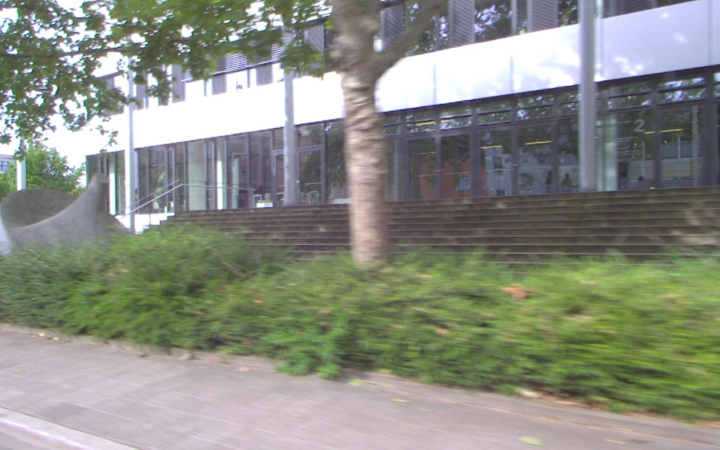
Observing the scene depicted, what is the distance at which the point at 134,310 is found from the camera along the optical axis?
6.21 m

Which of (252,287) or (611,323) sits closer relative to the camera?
(611,323)

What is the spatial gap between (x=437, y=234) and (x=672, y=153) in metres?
37.3

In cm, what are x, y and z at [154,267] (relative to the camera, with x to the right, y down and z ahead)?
(-257, 52, 656)

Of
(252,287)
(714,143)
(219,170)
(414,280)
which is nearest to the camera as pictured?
(414,280)

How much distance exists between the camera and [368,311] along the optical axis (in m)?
4.92

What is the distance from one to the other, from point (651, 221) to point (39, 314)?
10486mm

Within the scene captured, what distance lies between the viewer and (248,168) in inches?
1081

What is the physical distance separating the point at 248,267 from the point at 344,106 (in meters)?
2.69

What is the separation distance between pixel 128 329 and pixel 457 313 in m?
3.99

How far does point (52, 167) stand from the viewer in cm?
4779

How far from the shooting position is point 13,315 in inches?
290

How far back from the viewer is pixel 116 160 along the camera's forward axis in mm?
26548

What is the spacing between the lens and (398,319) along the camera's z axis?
190 inches

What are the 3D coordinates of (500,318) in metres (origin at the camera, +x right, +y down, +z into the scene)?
(1.20, 0.78, 4.70)

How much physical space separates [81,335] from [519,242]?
8.01 meters

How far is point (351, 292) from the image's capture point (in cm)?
537

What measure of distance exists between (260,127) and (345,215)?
8.92 metres

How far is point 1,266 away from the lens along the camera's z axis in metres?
7.64

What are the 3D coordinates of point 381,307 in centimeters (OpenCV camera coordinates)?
(19, 71, 486)

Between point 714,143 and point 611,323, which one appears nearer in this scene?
point 611,323

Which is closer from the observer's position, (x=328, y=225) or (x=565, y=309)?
(x=565, y=309)

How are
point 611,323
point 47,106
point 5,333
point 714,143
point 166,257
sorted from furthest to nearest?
point 714,143, point 47,106, point 5,333, point 166,257, point 611,323
